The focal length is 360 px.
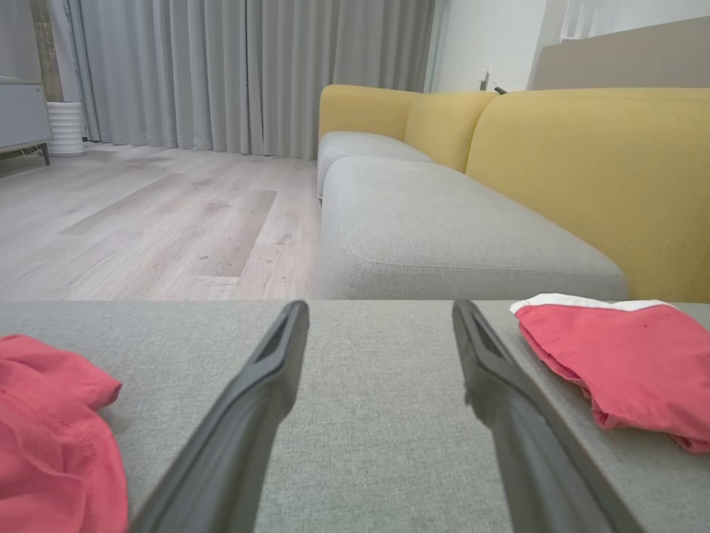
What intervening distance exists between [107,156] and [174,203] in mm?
1413

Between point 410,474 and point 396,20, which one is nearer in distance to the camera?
point 410,474

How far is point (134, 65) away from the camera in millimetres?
3108

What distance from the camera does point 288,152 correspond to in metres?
3.510

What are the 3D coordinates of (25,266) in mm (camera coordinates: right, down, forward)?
(-1017, 1, 1145)

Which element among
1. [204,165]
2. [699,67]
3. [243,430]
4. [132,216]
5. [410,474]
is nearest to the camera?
[243,430]

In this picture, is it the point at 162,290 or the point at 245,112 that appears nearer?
the point at 162,290

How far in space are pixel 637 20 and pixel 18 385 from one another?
2.042 meters

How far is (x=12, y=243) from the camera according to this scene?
1.286 m

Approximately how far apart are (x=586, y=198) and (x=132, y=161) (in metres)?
2.888

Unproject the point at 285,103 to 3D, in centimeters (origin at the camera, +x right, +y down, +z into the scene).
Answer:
(-61.9, -146.3, 334.2)

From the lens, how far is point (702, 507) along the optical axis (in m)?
0.170

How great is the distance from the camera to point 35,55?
2476 mm

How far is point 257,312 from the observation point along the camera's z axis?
34.9 centimetres

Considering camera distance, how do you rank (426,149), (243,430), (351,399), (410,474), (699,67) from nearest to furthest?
1. (243,430)
2. (410,474)
3. (351,399)
4. (699,67)
5. (426,149)

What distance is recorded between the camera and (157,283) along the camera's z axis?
1113 millimetres

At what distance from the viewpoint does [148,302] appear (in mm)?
368

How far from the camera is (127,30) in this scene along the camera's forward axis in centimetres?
300.9

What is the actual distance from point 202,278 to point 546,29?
1757 millimetres

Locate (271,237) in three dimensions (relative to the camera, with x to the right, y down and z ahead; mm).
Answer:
(-348, -118, 1549)

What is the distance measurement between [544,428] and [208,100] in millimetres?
3761

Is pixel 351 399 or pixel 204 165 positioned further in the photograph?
pixel 204 165

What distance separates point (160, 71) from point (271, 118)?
955mm
